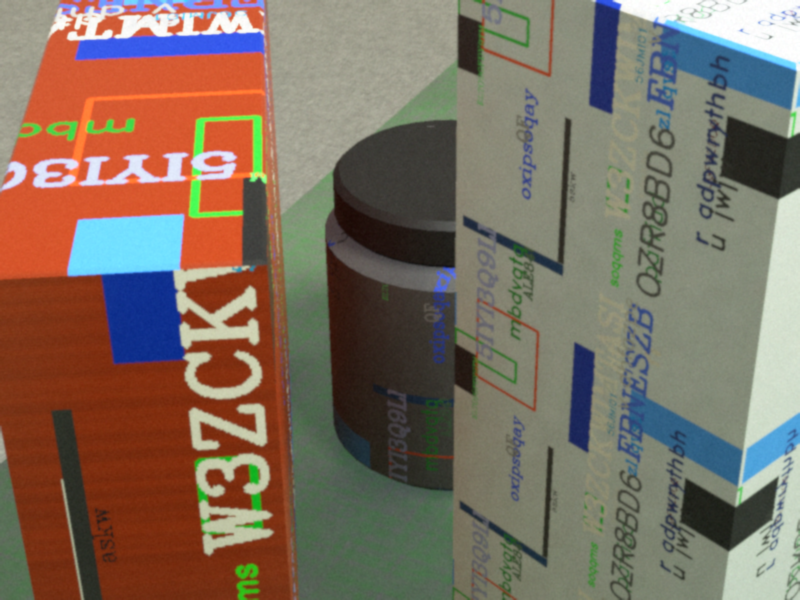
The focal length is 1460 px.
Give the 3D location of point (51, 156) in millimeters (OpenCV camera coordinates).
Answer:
(-72, -30, 303)

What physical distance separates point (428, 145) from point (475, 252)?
0.566ft

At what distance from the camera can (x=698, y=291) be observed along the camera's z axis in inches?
9.40

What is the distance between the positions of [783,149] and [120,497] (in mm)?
149

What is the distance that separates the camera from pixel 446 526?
0.445m

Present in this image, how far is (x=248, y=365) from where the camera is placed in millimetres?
278

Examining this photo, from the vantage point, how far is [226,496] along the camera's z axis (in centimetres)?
29.4

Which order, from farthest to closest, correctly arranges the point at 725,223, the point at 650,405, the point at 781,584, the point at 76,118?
the point at 76,118, the point at 781,584, the point at 650,405, the point at 725,223

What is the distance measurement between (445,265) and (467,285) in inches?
5.01

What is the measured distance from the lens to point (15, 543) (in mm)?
440

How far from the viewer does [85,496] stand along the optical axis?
0.291m

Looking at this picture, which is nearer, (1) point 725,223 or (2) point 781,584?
(1) point 725,223

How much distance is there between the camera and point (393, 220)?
41.0 cm

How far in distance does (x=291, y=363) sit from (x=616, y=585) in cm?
25.1

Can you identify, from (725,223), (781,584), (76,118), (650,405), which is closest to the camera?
(725,223)

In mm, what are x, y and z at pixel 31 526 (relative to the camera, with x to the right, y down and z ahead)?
(-74, 45, 294)

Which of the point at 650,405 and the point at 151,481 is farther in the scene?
the point at 151,481

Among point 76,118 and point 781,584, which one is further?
point 76,118

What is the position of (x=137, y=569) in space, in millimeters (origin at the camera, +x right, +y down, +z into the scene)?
(-54, 56, 302)

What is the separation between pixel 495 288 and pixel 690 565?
0.205ft

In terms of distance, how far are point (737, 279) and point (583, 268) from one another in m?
0.034

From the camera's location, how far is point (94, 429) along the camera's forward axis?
282mm

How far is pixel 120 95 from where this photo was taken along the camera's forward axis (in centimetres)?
32.9
